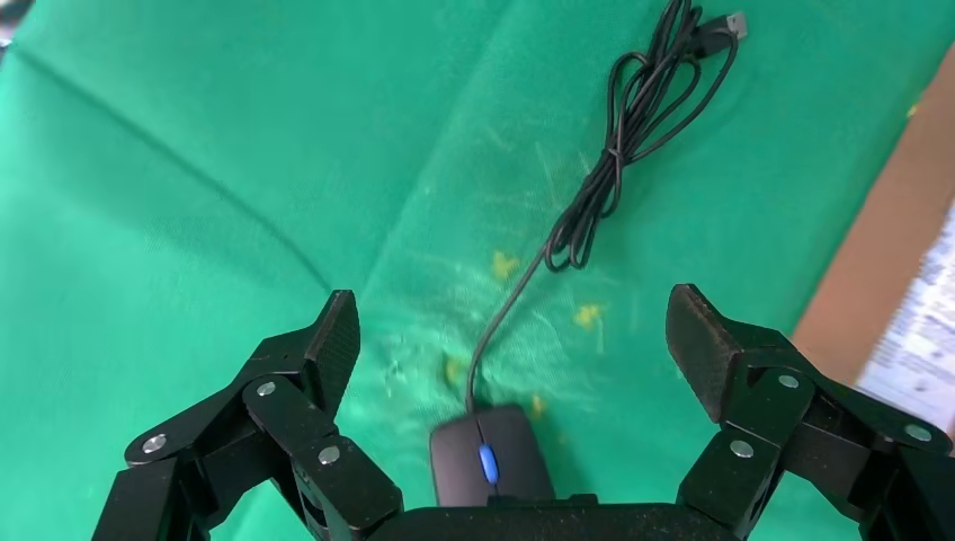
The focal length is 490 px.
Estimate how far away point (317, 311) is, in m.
0.23
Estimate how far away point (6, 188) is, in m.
0.19
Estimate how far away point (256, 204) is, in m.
0.21
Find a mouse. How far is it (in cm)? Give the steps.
Pixel: (491, 455)
Endpoints: (432, 460), (540, 451)
Apparent size = √((540 − 432)² + (460 − 451)²) = 108 px
Actual size ≈ 5.5 cm
Distance = focal length × actual size / apparent size = 490 × 5.5 / 108 = 25.0 cm
